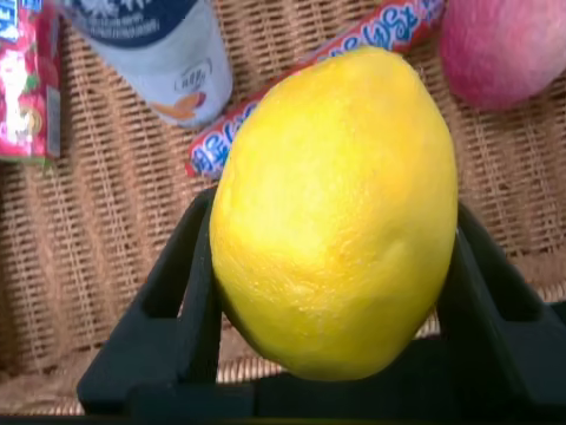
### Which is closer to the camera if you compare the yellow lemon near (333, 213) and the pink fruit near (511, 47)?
yellow lemon

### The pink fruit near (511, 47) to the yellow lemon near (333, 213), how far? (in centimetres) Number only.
15.7

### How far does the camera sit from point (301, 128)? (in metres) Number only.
0.085

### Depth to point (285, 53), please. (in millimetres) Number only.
233

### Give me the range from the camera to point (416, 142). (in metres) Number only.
0.084

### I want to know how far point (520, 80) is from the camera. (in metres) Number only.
0.182

